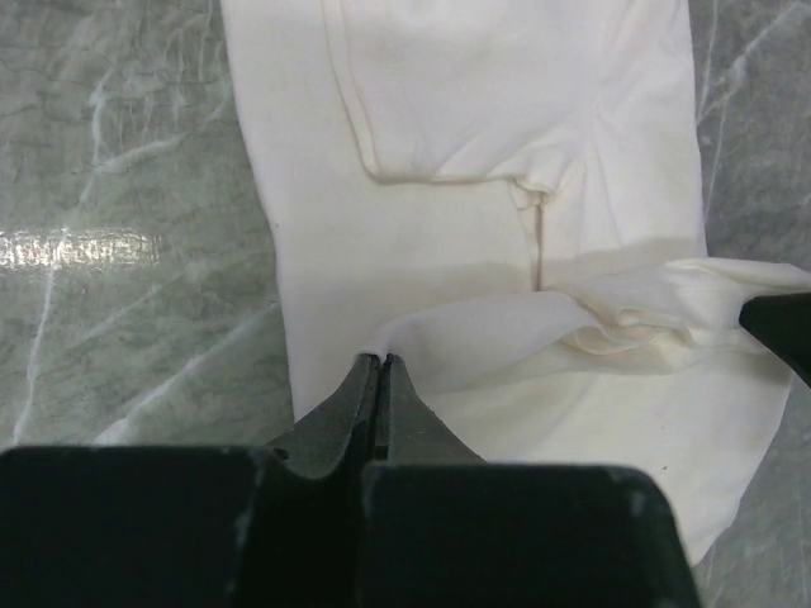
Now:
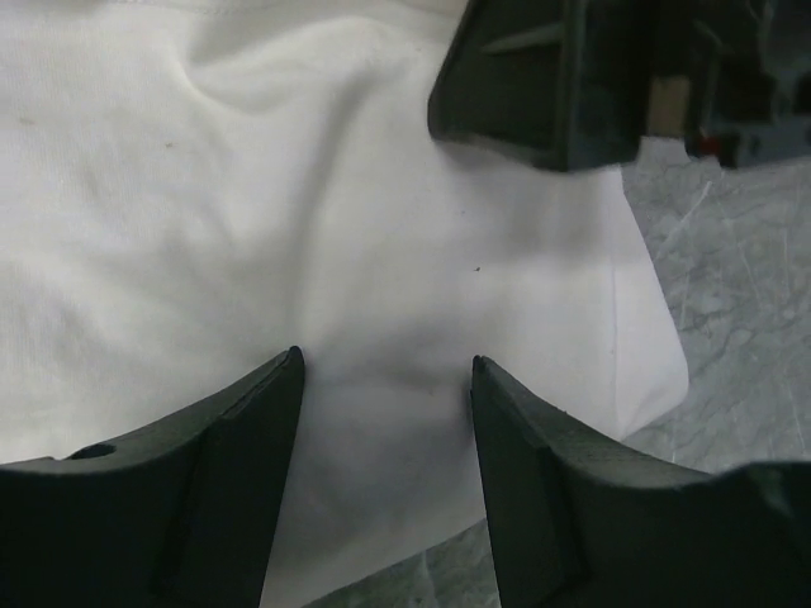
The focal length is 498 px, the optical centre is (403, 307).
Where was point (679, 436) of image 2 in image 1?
hidden
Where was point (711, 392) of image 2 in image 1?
[746, 493]
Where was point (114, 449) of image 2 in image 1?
on the gripper
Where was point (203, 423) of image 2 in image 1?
on the gripper
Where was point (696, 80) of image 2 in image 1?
moved
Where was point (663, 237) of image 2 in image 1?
hidden
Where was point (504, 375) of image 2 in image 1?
on the gripper
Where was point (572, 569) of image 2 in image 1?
on the gripper
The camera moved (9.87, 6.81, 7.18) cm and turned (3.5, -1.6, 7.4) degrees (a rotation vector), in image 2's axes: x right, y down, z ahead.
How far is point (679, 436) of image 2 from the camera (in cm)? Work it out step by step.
In image 1: hidden, so can't triangulate
Depth ≈ 21.4 cm
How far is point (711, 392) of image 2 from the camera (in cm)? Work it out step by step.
In image 1: (746, 493)
Lens distortion: small
Corrected for the turn = (746, 493) rotated by (-3.5, 1.6, -7.4) degrees = (799, 484)
Parallax in y = 484 − 392 = 92 px
Pixels from centre = 484 − 307 = 177 px
Depth = (focal length × move down − pixels from centre × move ahead) ÷ parallax = (498 × 6.81 − 177 × 7.18) ÷ 92 = (3391.38 − 1270.86) ÷ 92 = 2120.52 ÷ 92 = 23.0 cm
